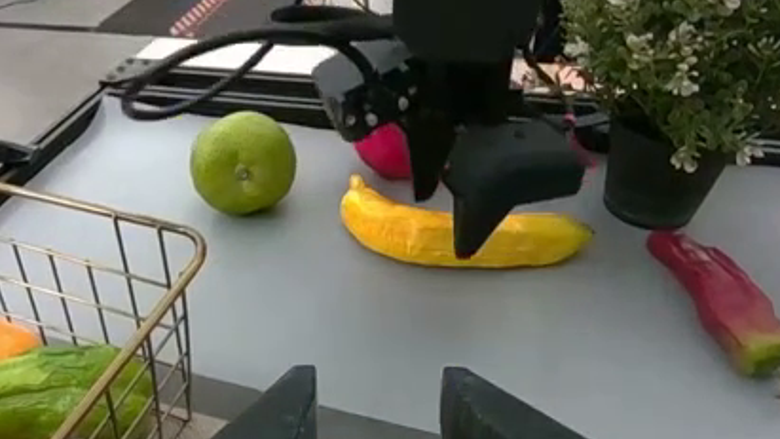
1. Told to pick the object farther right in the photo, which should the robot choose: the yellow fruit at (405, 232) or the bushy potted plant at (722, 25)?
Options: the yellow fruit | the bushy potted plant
the bushy potted plant
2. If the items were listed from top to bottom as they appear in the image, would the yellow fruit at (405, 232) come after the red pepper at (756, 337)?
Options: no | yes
no
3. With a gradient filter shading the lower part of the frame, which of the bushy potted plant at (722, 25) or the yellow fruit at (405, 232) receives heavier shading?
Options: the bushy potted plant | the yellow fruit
the yellow fruit
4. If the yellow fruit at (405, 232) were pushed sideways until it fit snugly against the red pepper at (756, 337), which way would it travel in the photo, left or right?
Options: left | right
right
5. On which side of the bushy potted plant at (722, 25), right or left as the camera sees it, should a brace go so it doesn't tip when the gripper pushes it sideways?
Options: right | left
right
